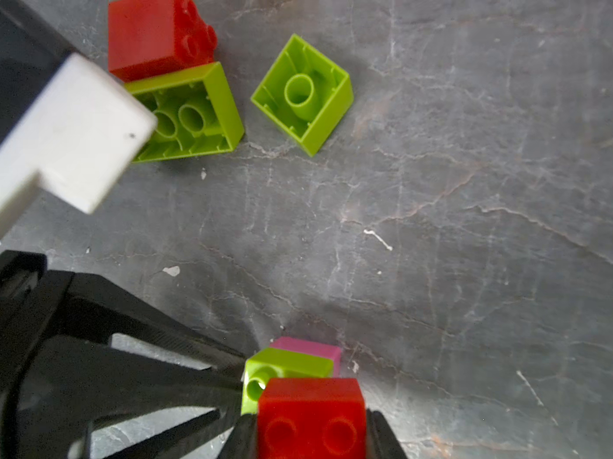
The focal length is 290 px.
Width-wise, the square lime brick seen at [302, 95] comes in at 3.7 centimeters.
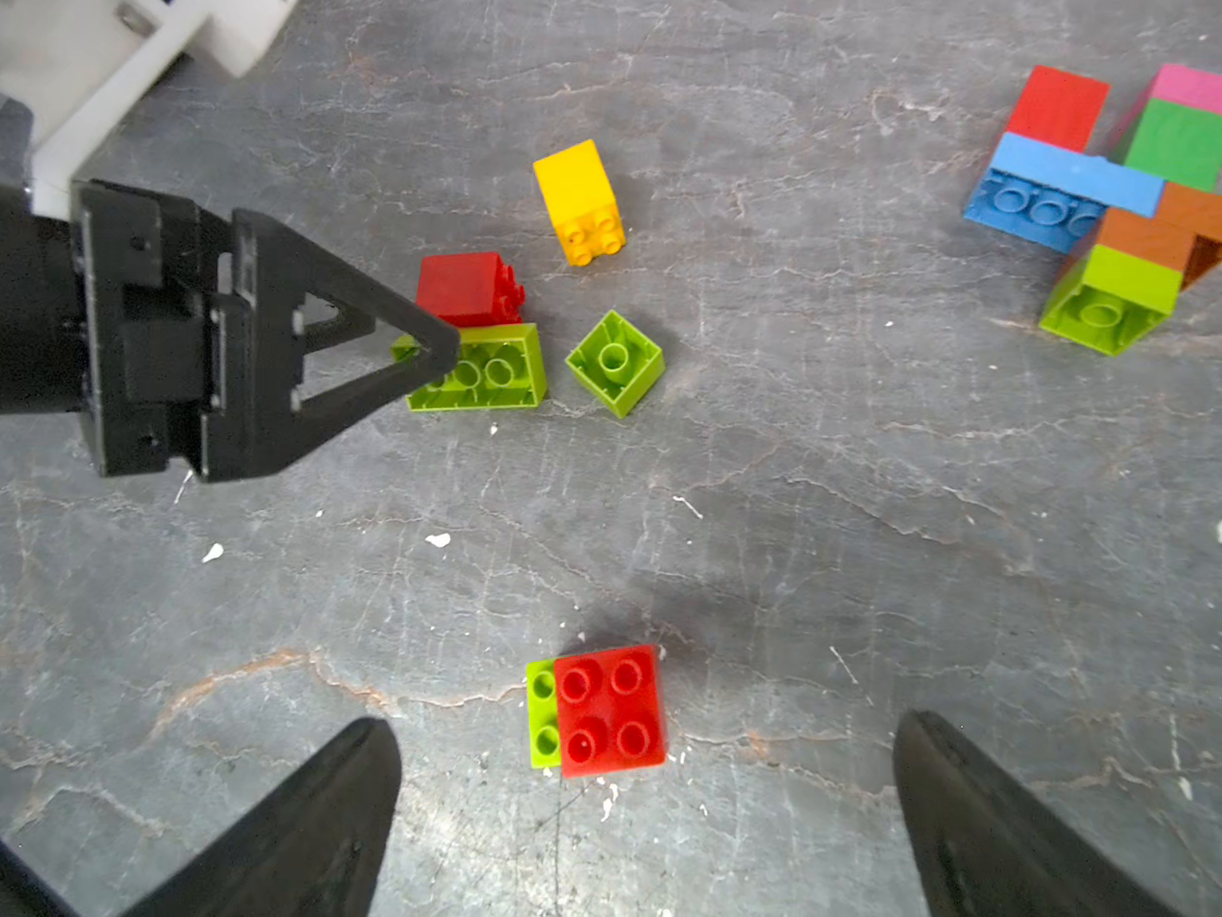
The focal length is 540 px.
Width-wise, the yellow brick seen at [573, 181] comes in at 3.1 centimeters.
